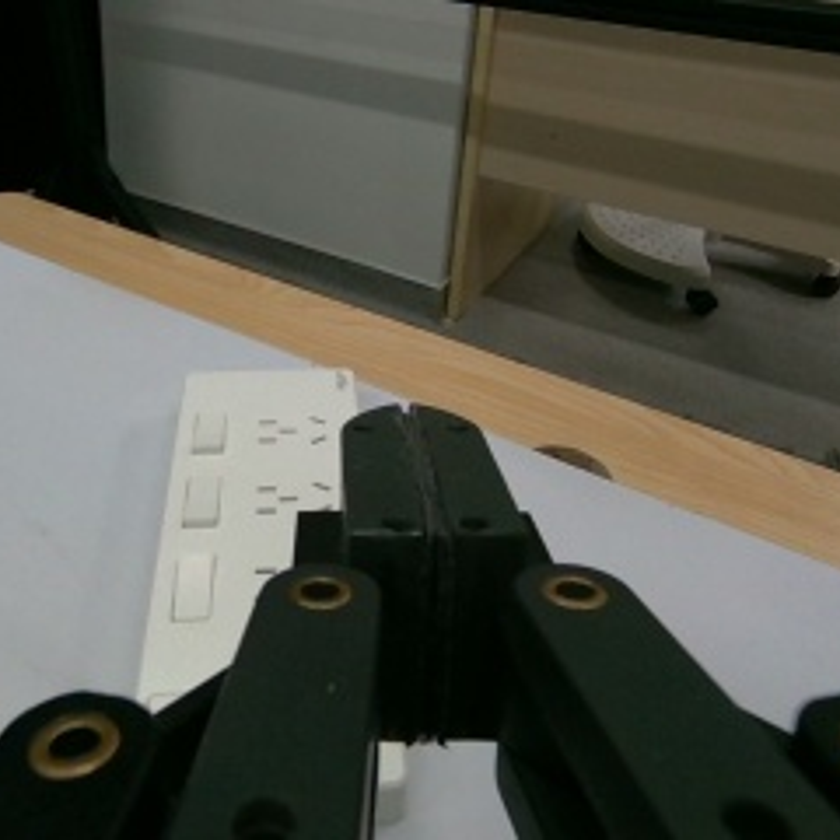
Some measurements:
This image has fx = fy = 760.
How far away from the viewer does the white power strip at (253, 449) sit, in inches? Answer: 13.3 inches
